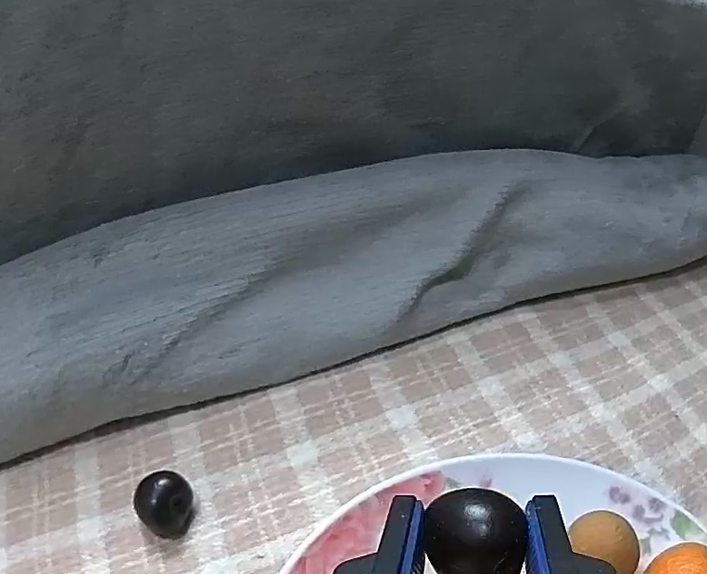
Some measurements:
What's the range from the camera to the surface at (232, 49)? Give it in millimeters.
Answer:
around 228 mm
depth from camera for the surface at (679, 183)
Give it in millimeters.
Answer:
around 347 mm
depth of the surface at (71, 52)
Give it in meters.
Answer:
around 0.198 m
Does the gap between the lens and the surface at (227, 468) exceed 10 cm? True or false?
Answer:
true
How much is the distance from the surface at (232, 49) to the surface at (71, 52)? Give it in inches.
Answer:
around 2.7 in
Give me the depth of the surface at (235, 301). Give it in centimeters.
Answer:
around 25.3 cm
